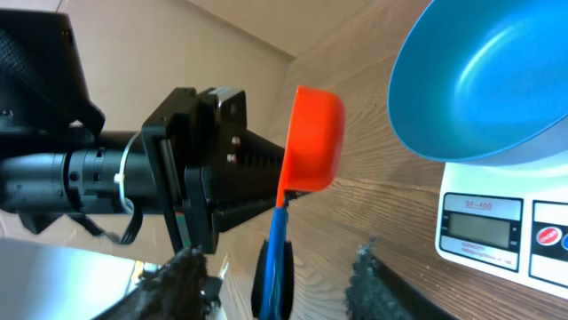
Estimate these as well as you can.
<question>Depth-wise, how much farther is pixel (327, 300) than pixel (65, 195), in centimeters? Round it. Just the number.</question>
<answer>26</answer>
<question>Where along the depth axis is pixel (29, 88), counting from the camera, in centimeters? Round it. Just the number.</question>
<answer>15</answer>
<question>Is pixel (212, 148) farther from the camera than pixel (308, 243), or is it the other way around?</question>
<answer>pixel (308, 243)</answer>
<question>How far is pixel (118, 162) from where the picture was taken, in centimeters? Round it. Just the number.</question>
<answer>16</answer>
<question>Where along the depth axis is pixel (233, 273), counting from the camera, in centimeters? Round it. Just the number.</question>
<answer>84</answer>
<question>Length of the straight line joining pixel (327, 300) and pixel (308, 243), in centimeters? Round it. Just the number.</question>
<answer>11</answer>
